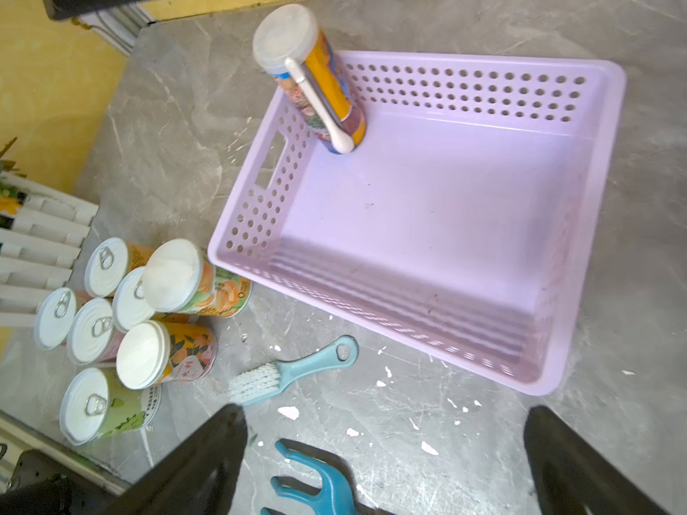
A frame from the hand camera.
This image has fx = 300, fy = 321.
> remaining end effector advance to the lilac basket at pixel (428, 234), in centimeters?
Roughly 24.8cm
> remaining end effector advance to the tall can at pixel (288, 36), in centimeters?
Roughly 26.4cm
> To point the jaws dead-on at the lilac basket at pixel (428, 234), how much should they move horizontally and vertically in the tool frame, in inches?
Right 2.2in and down 1.9in
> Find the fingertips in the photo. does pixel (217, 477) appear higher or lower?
Lower
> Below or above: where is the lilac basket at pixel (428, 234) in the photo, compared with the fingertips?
Above
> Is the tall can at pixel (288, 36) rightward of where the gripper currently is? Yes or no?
No
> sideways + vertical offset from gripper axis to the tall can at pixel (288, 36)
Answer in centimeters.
Left 8.5cm and up 12.9cm
